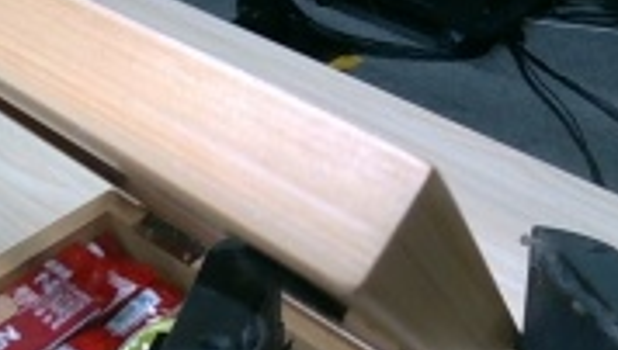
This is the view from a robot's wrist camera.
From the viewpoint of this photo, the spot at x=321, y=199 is 65 mm away.
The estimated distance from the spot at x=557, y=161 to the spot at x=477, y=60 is 427 mm.
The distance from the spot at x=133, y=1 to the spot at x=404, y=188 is 659 mm.
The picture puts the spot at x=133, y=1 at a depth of 685 mm.
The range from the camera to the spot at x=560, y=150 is 1610 mm.
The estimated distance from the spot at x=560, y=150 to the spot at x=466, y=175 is 1198 mm.
